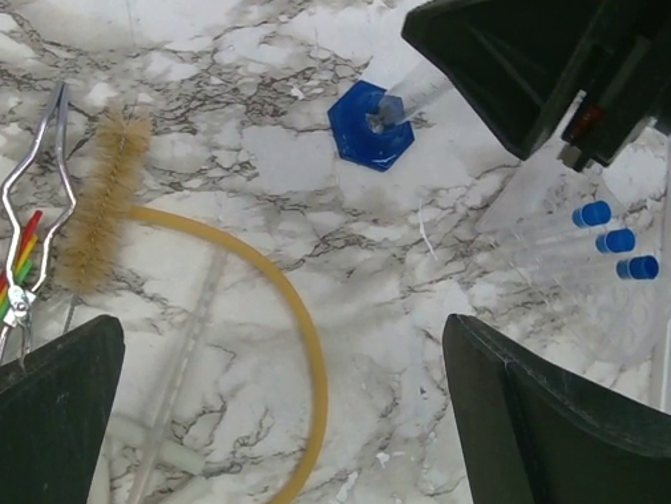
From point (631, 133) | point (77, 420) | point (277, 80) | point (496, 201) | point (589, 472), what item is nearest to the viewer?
point (589, 472)

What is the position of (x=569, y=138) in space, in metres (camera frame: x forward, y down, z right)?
(0.204, -0.040, 0.082)

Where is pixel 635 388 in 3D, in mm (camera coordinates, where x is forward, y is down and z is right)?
(412, 97, 212)

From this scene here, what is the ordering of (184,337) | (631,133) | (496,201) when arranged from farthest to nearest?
1. (496,201)
2. (184,337)
3. (631,133)

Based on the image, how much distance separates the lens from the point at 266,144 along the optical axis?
1.101ft

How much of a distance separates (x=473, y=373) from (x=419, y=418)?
23.7 cm

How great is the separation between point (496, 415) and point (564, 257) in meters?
0.319

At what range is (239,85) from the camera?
1.095ft

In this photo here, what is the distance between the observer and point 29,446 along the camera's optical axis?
0.096 m

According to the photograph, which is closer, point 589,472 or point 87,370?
point 589,472

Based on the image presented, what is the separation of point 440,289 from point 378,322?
0.048 meters

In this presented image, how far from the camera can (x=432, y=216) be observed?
1.211 feet

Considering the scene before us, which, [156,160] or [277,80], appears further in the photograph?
[277,80]

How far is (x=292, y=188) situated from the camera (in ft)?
1.109

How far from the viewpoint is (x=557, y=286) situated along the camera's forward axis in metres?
0.397

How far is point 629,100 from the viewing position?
7.07 inches

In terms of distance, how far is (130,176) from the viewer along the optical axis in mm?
281

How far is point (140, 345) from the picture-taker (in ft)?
0.976

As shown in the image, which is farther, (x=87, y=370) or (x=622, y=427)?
(x=87, y=370)

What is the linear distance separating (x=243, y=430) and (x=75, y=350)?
0.213 meters

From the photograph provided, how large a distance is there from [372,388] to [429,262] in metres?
0.086

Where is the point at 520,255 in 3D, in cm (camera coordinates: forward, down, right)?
(38.9, 0.3, 12.3)

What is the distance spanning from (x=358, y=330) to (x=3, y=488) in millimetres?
264
